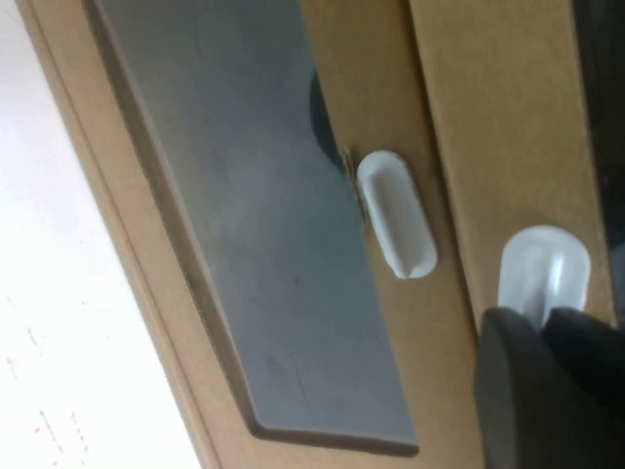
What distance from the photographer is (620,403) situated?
8.2cm

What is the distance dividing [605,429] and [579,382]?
14 mm

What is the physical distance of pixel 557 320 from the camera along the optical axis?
10.7 centimetres

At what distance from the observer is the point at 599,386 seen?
8.7cm

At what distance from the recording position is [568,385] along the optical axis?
0.084m

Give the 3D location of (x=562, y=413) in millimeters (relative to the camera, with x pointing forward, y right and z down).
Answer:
(77, 33, 22)

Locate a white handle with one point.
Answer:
[545, 259]

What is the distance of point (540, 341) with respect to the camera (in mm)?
97

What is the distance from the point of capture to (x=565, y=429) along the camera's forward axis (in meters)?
0.073

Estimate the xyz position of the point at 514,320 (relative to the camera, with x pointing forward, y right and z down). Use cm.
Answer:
(10.8, 3.8, 1.4)

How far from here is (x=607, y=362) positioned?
3.62 inches

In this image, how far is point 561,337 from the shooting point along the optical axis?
10.0 centimetres
